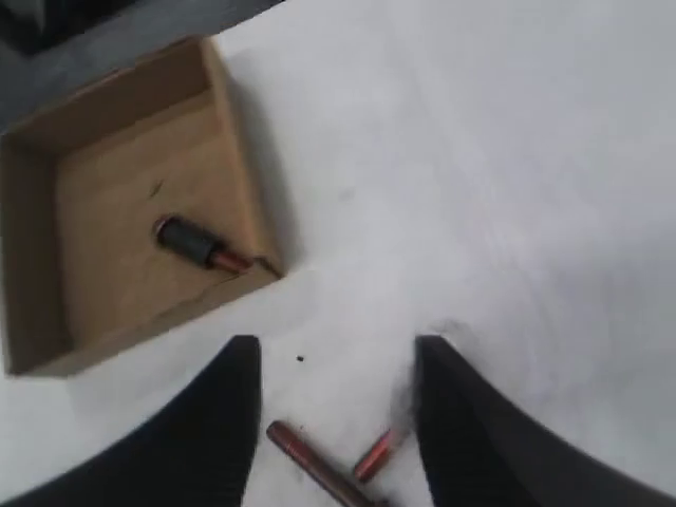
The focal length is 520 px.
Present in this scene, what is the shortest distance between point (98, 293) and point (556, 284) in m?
0.274

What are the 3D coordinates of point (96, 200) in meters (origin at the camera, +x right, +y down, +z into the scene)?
(-0.168, -0.021, 0.361)

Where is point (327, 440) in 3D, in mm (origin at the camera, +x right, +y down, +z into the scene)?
(-6, 108, 267)

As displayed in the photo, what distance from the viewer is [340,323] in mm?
286

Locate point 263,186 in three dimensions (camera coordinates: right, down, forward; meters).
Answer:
(-0.049, -0.028, 0.330)

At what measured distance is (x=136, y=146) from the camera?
367 mm

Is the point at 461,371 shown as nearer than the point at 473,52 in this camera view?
Yes

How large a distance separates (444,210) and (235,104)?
0.153 metres

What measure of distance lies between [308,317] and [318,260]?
0.034m

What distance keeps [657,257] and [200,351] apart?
24.8 centimetres

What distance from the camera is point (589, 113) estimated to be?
0.955 feet

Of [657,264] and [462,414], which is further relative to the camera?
[657,264]

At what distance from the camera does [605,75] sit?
297 millimetres

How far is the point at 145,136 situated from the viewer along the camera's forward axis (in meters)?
0.368

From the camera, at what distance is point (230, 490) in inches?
3.68

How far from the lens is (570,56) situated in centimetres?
30.7

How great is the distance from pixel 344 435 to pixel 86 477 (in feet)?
0.712

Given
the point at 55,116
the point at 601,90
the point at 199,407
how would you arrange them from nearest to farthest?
1. the point at 199,407
2. the point at 601,90
3. the point at 55,116

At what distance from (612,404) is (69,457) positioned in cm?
29.4

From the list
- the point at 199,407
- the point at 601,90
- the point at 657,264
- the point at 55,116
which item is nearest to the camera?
the point at 199,407

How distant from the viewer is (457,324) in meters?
0.269

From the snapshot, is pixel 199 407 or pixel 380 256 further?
pixel 380 256

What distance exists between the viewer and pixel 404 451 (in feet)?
0.840
